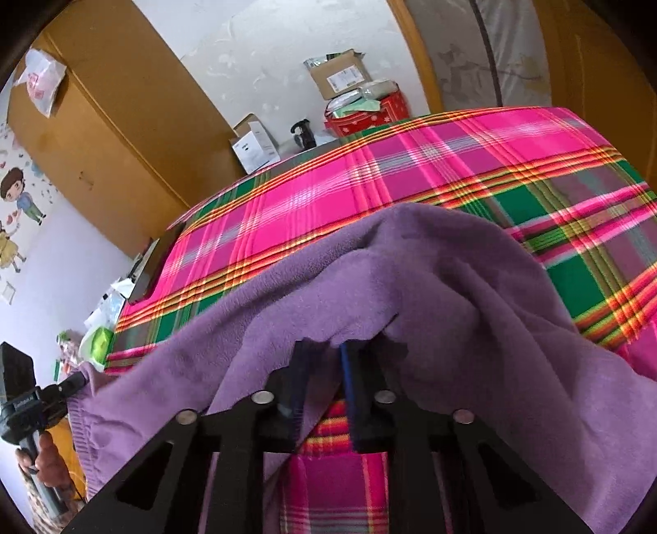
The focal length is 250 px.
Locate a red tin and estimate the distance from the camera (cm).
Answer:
[364, 116], 73.7 cm

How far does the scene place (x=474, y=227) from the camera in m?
0.120

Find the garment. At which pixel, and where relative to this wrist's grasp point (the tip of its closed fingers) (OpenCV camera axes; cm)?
(431, 279), offset (4.8, -3.7, -1.6)

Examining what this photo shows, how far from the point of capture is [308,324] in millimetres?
123

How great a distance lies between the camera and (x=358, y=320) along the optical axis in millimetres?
114

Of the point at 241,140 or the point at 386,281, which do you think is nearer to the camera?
the point at 386,281

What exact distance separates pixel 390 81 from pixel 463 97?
0.628 m

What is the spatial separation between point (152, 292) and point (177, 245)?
0.088 meters

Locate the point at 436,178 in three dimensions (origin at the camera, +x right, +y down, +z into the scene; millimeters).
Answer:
(98, -92, 198)

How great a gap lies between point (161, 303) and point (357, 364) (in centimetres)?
29.2

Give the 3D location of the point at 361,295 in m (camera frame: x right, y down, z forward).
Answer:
(0.016, 0.006, 0.117)

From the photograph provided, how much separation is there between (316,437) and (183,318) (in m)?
0.190

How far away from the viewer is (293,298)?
13.5cm

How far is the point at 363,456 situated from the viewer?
4.24 inches

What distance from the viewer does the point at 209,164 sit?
96.5 cm

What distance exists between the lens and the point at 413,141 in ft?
0.806

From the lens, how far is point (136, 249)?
114.4 centimetres

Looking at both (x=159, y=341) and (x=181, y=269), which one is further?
(x=181, y=269)

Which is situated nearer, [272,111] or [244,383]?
[244,383]

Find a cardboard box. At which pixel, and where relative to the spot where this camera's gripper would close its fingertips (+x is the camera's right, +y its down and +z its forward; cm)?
(339,74), offset (4.5, -82.2, 59.3)
